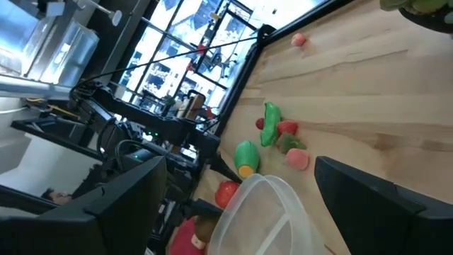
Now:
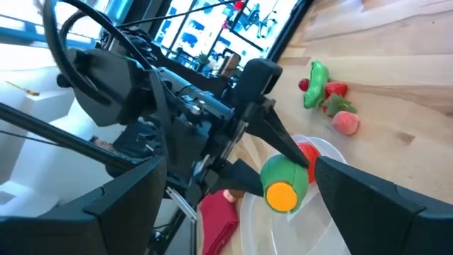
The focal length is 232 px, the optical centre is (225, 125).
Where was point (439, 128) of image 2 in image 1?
[371, 160]
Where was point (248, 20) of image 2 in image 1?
[211, 62]
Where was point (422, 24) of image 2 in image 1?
[348, 70]
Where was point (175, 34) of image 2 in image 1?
[140, 76]
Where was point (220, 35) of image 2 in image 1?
[185, 76]
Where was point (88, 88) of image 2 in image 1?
moved
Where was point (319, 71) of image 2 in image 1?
[272, 111]
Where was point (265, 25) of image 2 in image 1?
[227, 66]
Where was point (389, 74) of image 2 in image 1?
[328, 113]
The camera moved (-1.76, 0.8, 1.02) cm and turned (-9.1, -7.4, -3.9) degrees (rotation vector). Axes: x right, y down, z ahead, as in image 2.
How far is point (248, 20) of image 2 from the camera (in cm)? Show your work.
Match in image 1: (211, 62)
Lens distortion: small
Without the rotation = (211, 62) rotated by (9.1, 7.4, 3.9) degrees = (247, 20)
Shift in x = 247 - 248 = -1 px, too small to triangulate
Depth by eye ~ 372.9 cm
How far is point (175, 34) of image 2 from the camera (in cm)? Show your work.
Match in image 1: (140, 76)
Lens distortion: small
Without the rotation = (140, 76) rotated by (9.1, 7.4, 3.9) degrees = (174, 34)
Shift in x = 174 - 175 = -1 px, too small to triangulate
Depth by eye ~ 393.8 cm
